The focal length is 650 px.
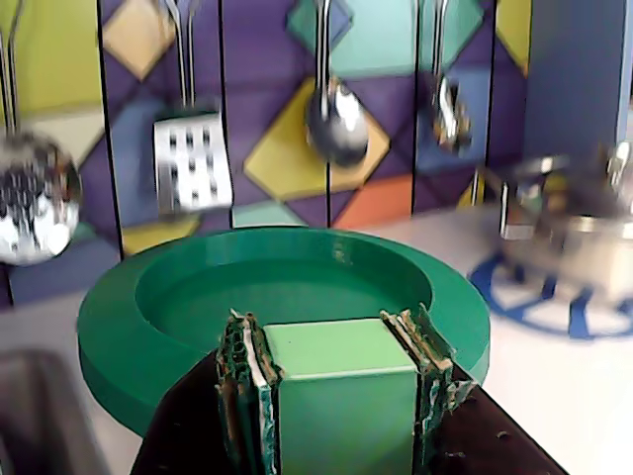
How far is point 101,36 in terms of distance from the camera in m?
0.27

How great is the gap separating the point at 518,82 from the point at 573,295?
0.17 metres

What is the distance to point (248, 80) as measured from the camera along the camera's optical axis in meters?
0.31

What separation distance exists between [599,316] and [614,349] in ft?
0.09

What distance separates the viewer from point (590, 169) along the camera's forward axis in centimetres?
30.2

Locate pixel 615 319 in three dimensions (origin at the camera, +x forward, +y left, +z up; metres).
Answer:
(0.255, -0.112, -0.034)

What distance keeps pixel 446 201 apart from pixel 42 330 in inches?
9.19

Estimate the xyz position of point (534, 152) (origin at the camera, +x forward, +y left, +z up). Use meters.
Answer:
(0.398, -0.121, 0.050)

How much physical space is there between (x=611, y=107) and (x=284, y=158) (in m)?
0.18

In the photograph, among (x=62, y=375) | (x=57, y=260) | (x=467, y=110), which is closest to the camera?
(x=62, y=375)

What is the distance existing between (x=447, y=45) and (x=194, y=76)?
0.14 m

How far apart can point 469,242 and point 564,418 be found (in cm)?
14.9

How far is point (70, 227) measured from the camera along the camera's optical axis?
26.0cm

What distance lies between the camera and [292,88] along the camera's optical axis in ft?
1.04

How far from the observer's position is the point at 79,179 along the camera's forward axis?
0.855 feet

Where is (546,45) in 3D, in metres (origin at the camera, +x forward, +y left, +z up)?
(0.376, -0.123, 0.112)

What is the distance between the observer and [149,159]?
0.29m

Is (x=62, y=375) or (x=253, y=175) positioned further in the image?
(x=253, y=175)

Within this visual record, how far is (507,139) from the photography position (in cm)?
39.7

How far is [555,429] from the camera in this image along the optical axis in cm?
19.3

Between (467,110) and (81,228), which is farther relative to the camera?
(467,110)

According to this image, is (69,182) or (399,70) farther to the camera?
(399,70)

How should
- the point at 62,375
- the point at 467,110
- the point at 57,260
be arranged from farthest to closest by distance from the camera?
the point at 467,110 → the point at 57,260 → the point at 62,375
